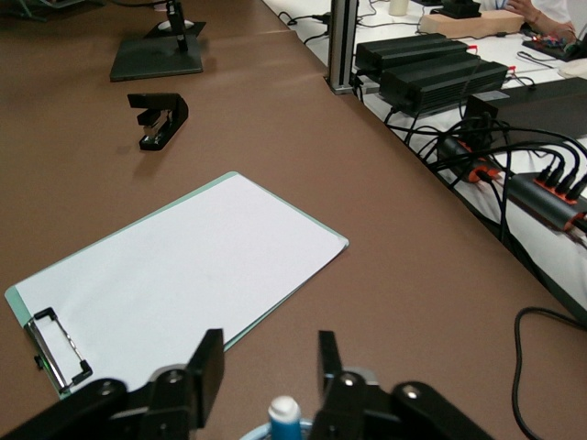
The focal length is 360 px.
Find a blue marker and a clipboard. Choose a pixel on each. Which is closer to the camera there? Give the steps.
Blue marker: pixel (284, 410), depth ~ 16.4 cm
Clipboard: pixel (223, 254), depth ~ 40.6 cm
Depths: 16.4 < 40.6
Closer: blue marker
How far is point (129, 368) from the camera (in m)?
0.30
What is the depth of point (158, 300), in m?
0.36
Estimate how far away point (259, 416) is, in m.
0.28
